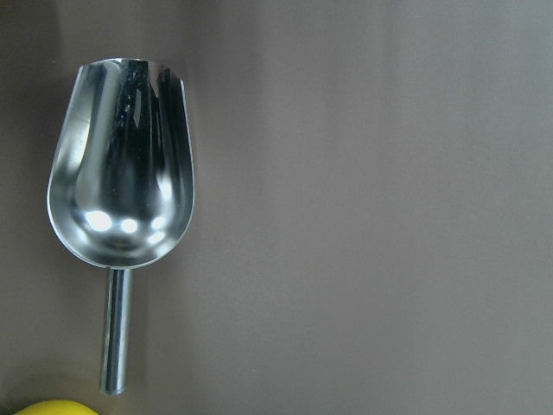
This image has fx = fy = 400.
How far is pixel (388, 364) from where the picture was taken (centimetres)? A rough figure will do.
37

hey which is further back, pixel (416, 295) or pixel (429, 14)
pixel (416, 295)

Need depth of pixel (288, 276) from the camera. Use centimetres. A rough figure will do.
34

What's the z-distance of pixel (19, 364) from the camera (centimetres)? A rough figure will do.
34

For this image, determine the depth of pixel (269, 359). Use centimetres. A rough figure will do.
36

Work out how far pixel (348, 135) is from the camera's viewpoint. Use centimetres. A rough figure will do.
32

distance pixel (416, 295) and pixel (388, 364)
Use centimetres. A rough figure will do.
7

